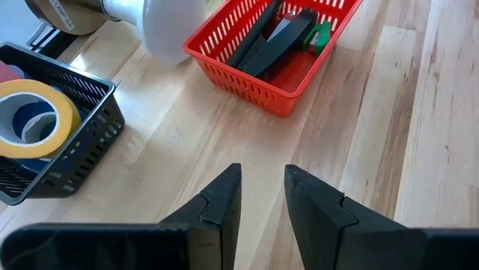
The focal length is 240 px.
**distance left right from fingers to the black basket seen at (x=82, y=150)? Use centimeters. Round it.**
I'd say 15 centimeters left.

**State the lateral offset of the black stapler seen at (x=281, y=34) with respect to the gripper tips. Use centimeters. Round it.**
Close to 3 centimeters right.

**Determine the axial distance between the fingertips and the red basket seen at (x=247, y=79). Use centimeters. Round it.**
Looks like 11 centimeters.

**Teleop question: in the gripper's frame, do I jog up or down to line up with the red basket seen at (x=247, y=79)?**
The gripper should go up.

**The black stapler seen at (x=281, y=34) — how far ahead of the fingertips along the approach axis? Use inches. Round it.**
7 inches more.

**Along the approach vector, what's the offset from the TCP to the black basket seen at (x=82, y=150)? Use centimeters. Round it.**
Roughly 9 centimeters.

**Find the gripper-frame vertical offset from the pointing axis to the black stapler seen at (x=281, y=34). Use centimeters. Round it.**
It's 7 centimeters up in the gripper's frame.

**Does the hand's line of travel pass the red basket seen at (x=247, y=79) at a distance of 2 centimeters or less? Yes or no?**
No.

